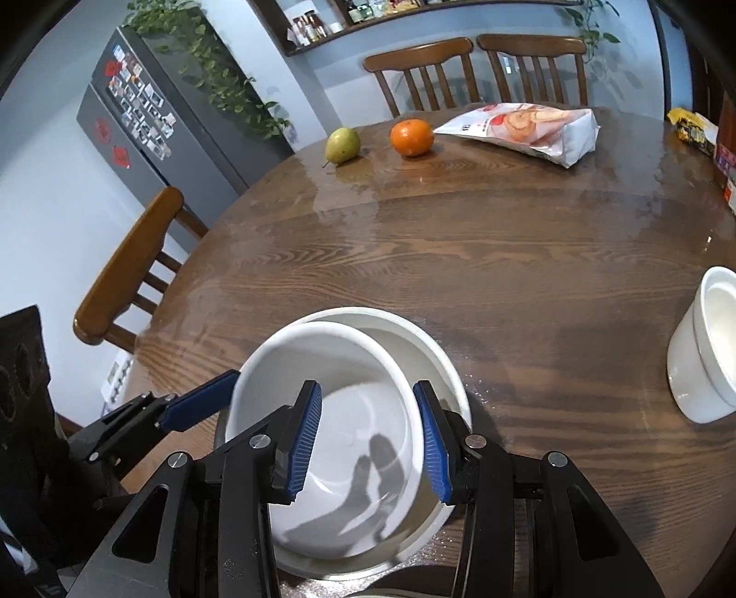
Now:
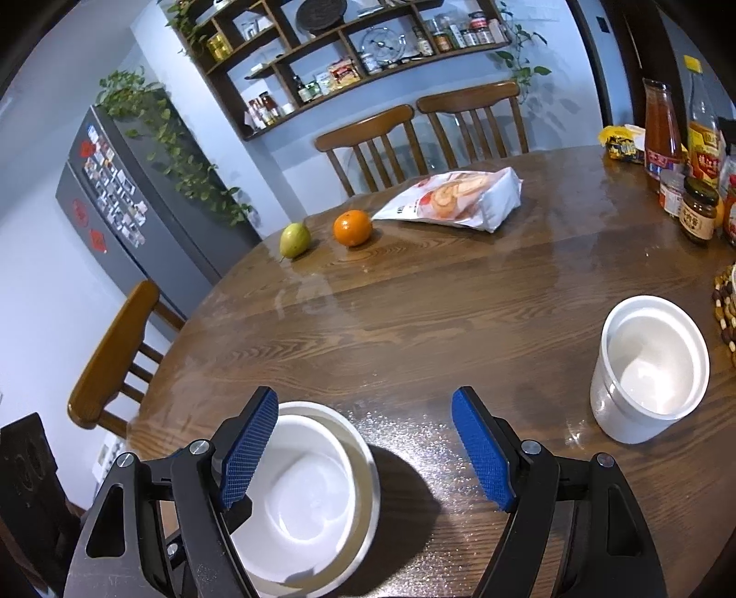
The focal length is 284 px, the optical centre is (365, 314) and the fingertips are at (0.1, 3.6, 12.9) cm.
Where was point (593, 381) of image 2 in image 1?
[672, 345]
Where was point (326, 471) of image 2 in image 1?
[371, 396]
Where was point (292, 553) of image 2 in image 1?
[314, 498]
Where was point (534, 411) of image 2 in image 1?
[607, 361]
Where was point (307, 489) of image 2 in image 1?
[344, 419]
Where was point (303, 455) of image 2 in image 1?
[343, 375]
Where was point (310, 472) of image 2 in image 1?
[349, 399]
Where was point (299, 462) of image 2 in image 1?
[337, 384]
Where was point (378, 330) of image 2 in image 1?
[441, 242]
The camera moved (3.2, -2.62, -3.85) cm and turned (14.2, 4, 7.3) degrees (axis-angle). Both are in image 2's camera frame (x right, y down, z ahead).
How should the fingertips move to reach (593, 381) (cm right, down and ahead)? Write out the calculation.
In image 1: (672, 345)
Lens distortion: too large to triangulate
Estimated depth ~ 13.9 cm
Right of the camera ~ 15.1 cm
Down from the camera ~ 4.4 cm
From the fingertips = (right, down, depth) - fingertips = (15.1, 4.4, 13.9) - (0.1, 3.6, 12.9) = (15.0, 0.8, 1.0) cm
Between the fingers? no
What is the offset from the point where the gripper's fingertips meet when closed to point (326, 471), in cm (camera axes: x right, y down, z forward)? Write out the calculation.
In image 1: (371, 396)
Lens distortion: too large to triangulate
Estimated depth ~ 18.9 cm
Right of the camera ~ -2.9 cm
Down from the camera ~ 11.8 cm
From the fingertips = (right, down, depth) - fingertips = (-2.9, 11.8, 18.9) - (0.1, 3.6, 12.9) = (-3.0, 8.2, 6.0) cm
Between the fingers? no
